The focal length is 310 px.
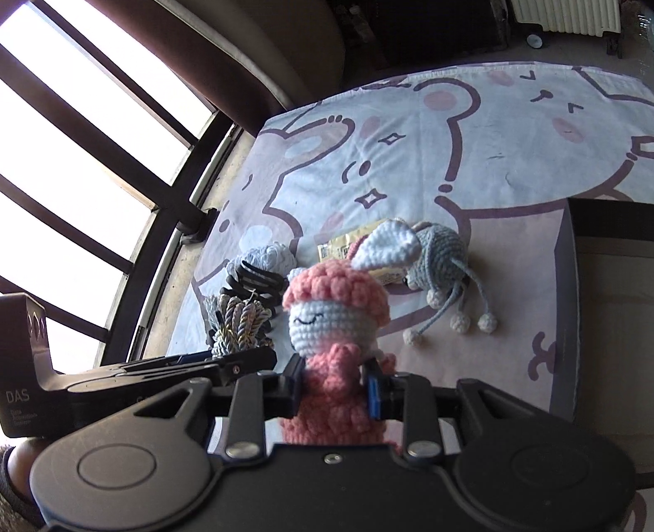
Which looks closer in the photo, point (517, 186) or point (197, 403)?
point (197, 403)

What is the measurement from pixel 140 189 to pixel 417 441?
1.935 ft

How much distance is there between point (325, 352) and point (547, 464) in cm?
9.2

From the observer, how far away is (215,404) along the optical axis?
0.266 ft

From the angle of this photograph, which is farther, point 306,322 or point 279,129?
point 279,129

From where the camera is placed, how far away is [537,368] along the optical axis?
176 mm

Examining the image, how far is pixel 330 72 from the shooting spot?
2.457 ft

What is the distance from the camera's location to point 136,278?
1.562 feet

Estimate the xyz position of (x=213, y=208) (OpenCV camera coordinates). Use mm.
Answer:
(-240, -123, 619)

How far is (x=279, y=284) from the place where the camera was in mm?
321

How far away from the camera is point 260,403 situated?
2.94 inches

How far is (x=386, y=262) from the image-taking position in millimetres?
124

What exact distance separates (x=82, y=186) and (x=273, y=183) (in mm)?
361

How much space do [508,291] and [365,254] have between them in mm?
153

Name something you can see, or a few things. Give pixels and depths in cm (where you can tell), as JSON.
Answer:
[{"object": "black open box", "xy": [608, 313]}, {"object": "grey crochet mouse", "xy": [441, 254], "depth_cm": 20.9}, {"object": "pink crochet bunny doll", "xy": [333, 313], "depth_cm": 12.3}]

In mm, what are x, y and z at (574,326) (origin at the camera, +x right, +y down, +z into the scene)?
(135, 31, 127)

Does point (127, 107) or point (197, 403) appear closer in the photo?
point (197, 403)

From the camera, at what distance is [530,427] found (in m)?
0.053
